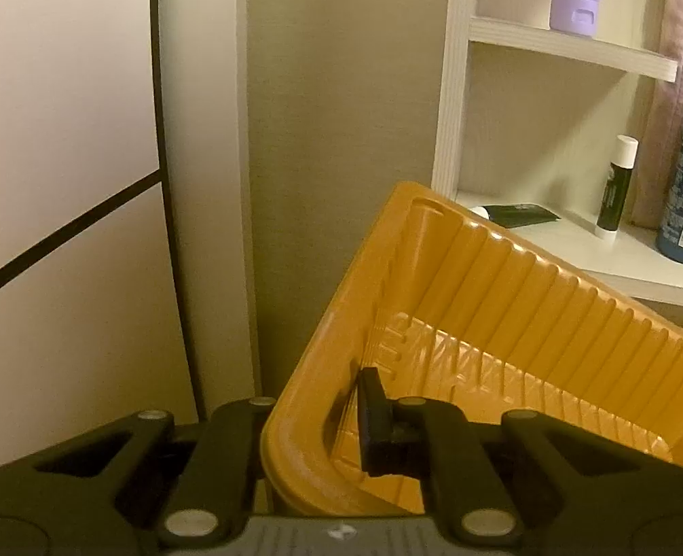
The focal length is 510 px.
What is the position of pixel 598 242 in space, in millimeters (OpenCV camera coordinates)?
(193, -24, 343)

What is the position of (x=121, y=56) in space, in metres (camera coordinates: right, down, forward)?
(-0.175, -0.174, 0.345)

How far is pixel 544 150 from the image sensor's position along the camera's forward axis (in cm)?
36.5

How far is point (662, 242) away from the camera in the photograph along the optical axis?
1.047ft

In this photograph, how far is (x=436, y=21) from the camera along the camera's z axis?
1.137ft

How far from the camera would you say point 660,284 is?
0.970 ft

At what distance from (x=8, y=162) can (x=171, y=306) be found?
24.3 cm

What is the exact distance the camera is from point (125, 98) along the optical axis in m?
0.364

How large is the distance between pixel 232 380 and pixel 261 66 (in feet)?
1.126

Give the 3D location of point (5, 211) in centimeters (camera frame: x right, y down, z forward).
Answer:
(-21.9, -4.0, 27.3)

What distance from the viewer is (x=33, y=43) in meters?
0.259

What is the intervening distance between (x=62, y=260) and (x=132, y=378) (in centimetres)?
15.2

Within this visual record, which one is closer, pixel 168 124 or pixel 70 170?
pixel 70 170

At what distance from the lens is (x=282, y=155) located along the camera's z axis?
443mm

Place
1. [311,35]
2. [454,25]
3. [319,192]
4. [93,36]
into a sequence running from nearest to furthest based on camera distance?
[454,25], [93,36], [311,35], [319,192]

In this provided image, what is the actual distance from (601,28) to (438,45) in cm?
13.2

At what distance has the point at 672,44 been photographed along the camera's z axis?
0.285 meters

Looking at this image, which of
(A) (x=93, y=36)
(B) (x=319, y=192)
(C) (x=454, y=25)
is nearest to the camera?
(C) (x=454, y=25)

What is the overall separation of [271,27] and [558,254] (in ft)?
0.958

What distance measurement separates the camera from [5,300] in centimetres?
28.3

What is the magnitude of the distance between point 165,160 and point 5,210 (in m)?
0.187

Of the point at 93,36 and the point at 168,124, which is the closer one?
the point at 93,36

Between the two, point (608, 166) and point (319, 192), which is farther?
point (319, 192)
